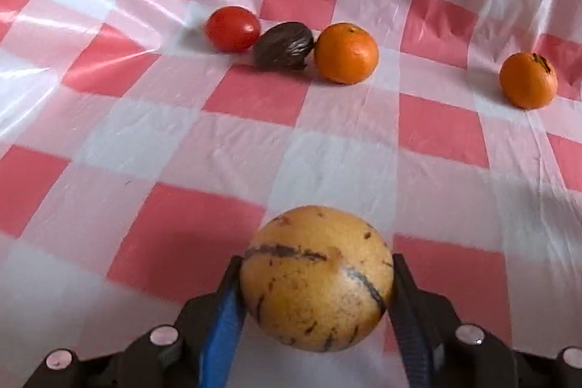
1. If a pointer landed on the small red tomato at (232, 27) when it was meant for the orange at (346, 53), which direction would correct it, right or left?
Right.
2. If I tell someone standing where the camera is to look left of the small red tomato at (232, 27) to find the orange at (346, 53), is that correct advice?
No.
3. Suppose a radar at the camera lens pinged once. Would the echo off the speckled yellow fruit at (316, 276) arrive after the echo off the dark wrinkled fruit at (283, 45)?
No.
